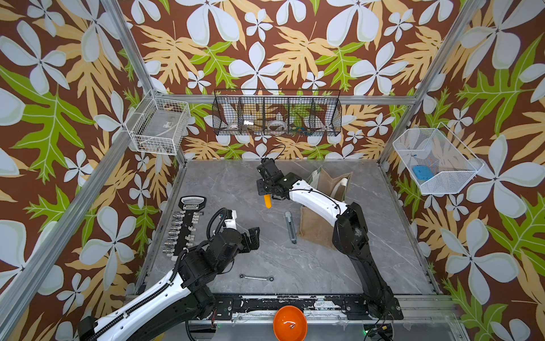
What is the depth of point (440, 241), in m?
0.823
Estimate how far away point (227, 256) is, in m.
0.550
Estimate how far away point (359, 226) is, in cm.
58.9
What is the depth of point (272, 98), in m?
0.925
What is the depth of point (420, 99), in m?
0.932
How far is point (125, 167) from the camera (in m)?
0.780
